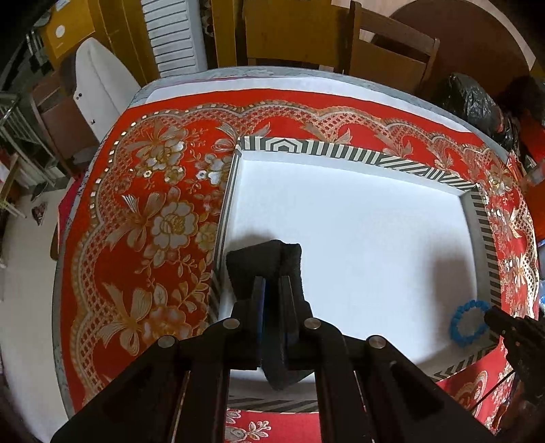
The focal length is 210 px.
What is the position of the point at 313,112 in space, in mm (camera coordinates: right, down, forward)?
(58, -164, 260)

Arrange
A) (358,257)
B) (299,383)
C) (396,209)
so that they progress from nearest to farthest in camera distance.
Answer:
1. (299,383)
2. (358,257)
3. (396,209)

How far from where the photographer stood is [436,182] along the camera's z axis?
20.7 cm

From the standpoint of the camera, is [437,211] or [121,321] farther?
[437,211]

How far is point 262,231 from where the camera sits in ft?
0.614

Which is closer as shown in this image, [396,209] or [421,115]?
[396,209]

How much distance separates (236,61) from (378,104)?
683 millimetres

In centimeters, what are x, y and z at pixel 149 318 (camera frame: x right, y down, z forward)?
(-11.2, 8.2, 15.3)

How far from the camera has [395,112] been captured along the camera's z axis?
0.938 feet

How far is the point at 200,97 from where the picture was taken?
0.885 ft

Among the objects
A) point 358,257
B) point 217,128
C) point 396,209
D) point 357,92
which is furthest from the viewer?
point 357,92

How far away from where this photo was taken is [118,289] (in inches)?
6.30

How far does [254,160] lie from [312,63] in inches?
28.03

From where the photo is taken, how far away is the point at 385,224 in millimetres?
194

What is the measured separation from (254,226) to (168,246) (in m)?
0.085

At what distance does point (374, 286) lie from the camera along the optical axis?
171mm

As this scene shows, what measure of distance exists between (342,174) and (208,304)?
7.15 inches

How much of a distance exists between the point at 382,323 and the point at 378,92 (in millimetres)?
396

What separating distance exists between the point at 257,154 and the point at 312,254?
11.3cm

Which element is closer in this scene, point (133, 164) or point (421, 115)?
point (133, 164)

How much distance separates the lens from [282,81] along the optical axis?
293 millimetres

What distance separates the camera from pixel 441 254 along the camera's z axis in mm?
185

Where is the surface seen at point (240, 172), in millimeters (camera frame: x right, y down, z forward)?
(-32, -56, 204)
